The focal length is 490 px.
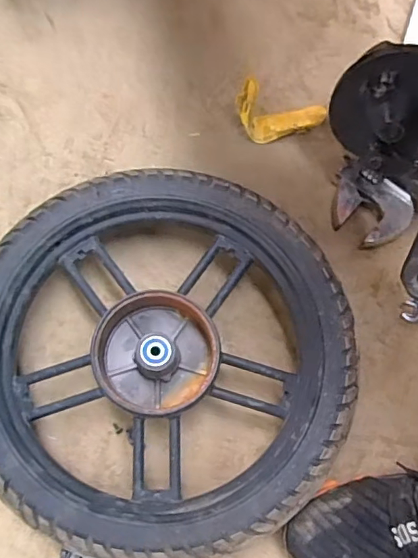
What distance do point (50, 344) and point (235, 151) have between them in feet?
1.032

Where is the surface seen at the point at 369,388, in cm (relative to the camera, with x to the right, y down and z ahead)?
(17.1, 11.8, 51.9)

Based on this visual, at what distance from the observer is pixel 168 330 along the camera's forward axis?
0.505 meters

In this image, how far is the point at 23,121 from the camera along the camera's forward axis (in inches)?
24.51

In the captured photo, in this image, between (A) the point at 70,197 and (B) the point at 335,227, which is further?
(B) the point at 335,227

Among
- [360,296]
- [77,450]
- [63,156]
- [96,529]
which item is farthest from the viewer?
[63,156]

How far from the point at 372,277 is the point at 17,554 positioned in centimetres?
47.6

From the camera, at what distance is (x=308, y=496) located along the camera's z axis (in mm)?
417

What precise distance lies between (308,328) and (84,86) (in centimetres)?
41.0

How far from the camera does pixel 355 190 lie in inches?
22.57

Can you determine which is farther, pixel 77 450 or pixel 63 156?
pixel 63 156

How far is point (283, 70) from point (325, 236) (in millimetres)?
226

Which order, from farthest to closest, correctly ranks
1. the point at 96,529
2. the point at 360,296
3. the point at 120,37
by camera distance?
1. the point at 120,37
2. the point at 360,296
3. the point at 96,529

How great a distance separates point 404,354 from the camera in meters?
0.532

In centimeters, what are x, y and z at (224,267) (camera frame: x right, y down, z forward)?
(1.6, -1.0, 55.3)

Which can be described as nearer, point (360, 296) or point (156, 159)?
point (360, 296)

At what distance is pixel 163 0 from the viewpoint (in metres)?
0.690

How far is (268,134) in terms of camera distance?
614mm

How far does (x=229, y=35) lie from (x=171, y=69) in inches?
3.53

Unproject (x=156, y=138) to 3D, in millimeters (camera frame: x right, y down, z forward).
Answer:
(-64, -162, 616)

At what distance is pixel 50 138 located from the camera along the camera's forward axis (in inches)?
24.19

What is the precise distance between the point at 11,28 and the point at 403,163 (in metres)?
0.509

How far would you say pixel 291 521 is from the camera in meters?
0.423
